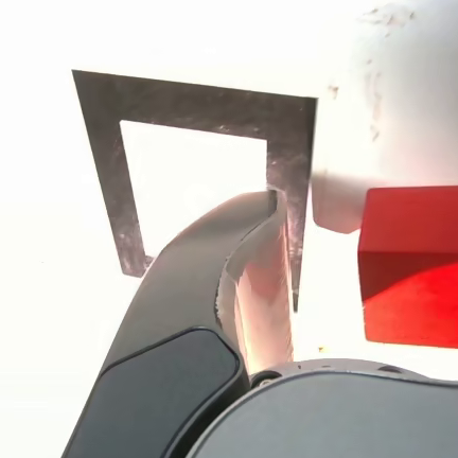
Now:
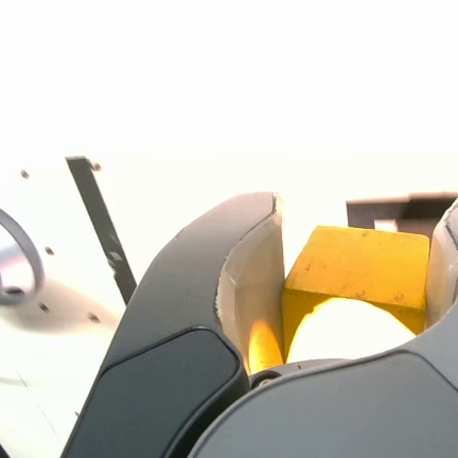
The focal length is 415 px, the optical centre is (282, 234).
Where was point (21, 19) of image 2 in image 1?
out of view
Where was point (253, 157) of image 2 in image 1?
out of view
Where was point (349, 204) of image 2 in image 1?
[79, 71]
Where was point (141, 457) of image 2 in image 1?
on the gripper
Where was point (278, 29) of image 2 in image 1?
out of view
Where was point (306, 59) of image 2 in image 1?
out of view
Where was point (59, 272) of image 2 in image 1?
out of view
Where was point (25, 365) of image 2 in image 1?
out of view
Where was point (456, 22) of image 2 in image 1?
out of view
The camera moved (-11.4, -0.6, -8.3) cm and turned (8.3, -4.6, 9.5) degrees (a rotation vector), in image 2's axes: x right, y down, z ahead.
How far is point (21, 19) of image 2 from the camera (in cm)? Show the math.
In image 1: out of view, so can't triangulate
Depth by eye ~ 24.7 cm
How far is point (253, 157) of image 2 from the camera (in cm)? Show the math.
In image 1: out of view, so can't triangulate
Depth by eye ~ 25.4 cm
